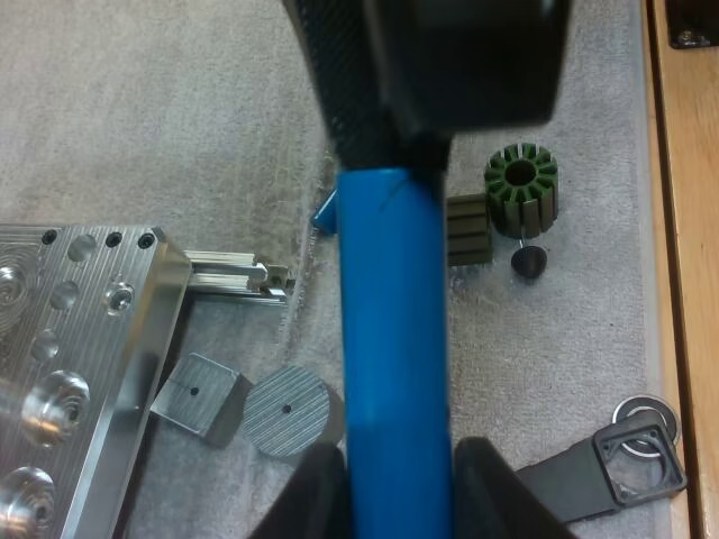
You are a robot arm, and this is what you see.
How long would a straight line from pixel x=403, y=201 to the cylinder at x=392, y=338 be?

roughly 0.018 metres

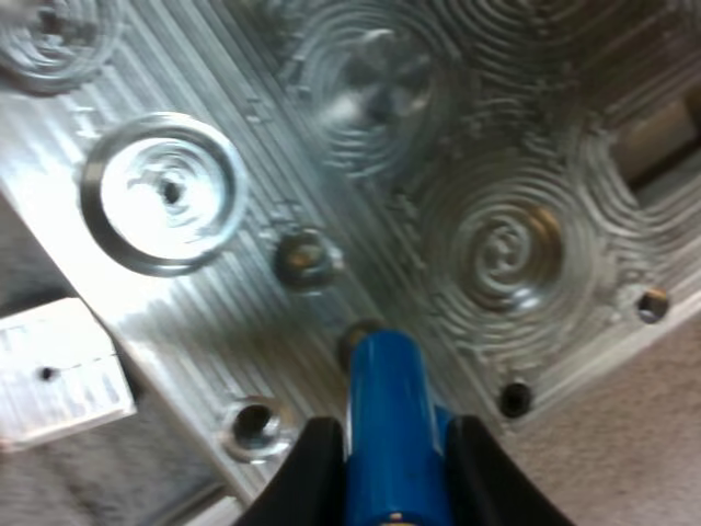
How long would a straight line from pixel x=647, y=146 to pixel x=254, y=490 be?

roughly 0.144 metres

